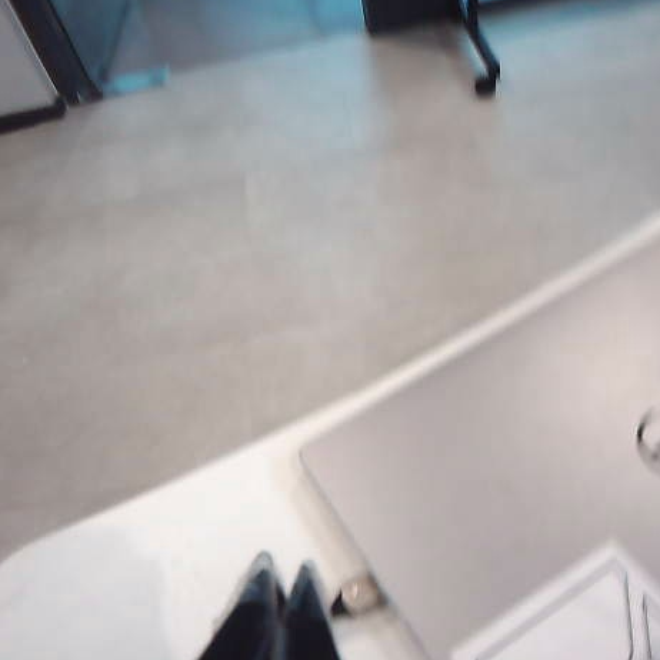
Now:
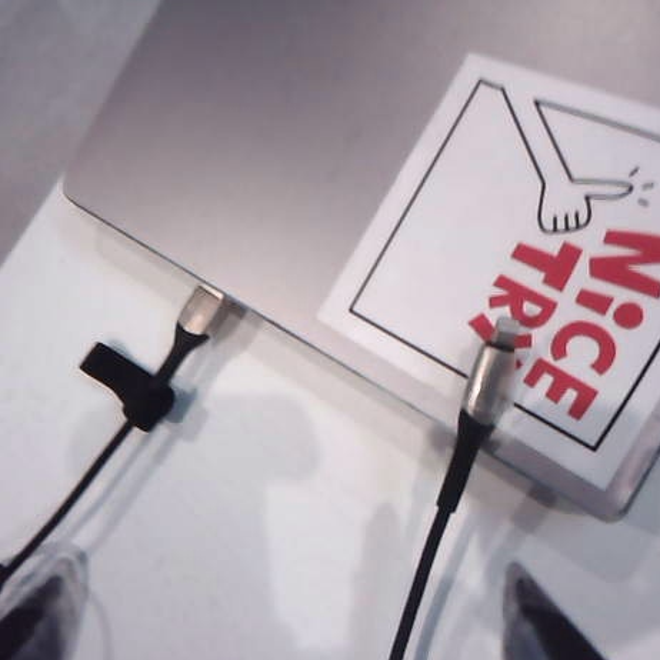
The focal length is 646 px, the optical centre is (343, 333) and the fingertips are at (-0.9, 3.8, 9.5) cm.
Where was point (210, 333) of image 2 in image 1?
[360, 613]
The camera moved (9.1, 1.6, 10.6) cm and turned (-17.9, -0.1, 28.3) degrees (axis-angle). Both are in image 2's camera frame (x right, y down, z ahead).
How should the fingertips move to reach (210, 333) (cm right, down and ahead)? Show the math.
In image 1: (360, 613)
Lens distortion: small
Corrected for the turn = (360, 613) rotated by (17.9, 0.1, -28.3) degrees = (434, 365)
Shift in x = 434 − 210 = 224 px
Pixels from centre = 434 − 343 = 91 px
Depth = (focal length × move right − pixels from centre × move ahead) / shift = (646 × 9.1 − 91 × 10.6) / 224 = (5878.6 − 964.6) / 224 = 4914 / 224 = 21.9 cm
Right of the camera = (x − centre x) × depth / focal length = (210 − 343) × 21.9 / 646 = -4.5 cm
Down from the camera = (y − centre y) × depth / focal length = (333 − 333) × 21.9 / 646 = 0.0 cm
From the fingertips = (right, down, depth) − fingertips = (-4.5, 0.0, 21.9) − (-0.9, 3.8, 9.5) = (-3.6, -3.8, 12.4) cm
Is that point where the fingertips would close? no
